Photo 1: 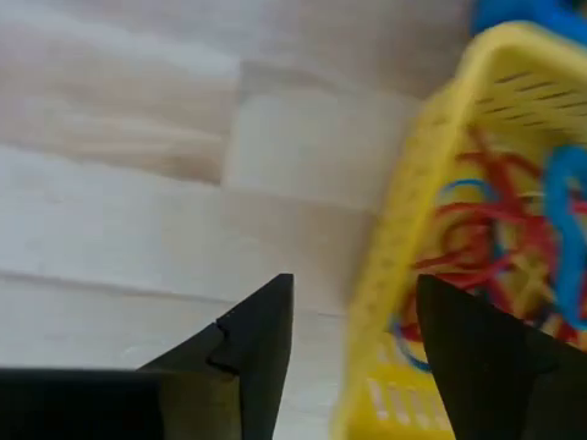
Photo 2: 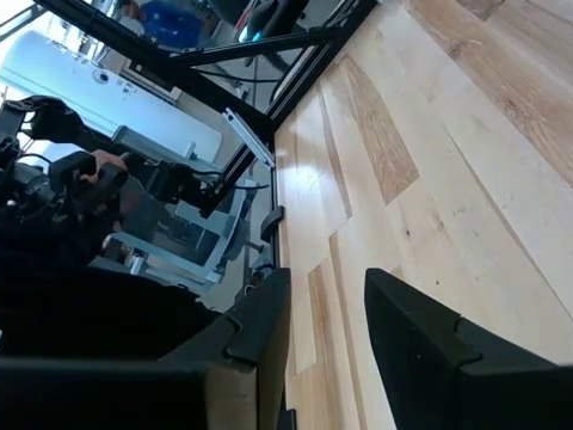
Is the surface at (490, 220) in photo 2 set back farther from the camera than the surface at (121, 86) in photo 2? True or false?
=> False
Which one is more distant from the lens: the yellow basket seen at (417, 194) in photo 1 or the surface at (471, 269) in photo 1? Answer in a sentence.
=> Comparing the surface at (471, 269) in photo 1 and the yellow basket seen at (417, 194) in photo 1, the more distant object is the surface at (471, 269) in photo 1.
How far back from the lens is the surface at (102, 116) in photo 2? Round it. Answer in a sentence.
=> The depth at the surface at (102, 116) in photo 2 is 350 cm.
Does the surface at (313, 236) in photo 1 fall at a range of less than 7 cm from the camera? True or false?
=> False
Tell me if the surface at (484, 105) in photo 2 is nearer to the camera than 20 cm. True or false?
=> False
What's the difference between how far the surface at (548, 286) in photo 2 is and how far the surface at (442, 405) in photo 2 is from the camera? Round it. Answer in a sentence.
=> The additional distance from the camera to the surface at (548, 286) in photo 2, beyond the surface at (442, 405) in photo 2, is 17 cm.
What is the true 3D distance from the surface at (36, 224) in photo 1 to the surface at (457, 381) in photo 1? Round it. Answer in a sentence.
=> The vector from the surface at (36, 224) in photo 1 to the surface at (457, 381) in photo 1 has a length of 14 cm.
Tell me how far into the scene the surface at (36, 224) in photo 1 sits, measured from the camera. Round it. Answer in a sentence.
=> From where the picture was taken, the surface at (36, 224) in photo 1 is about 14 cm away.
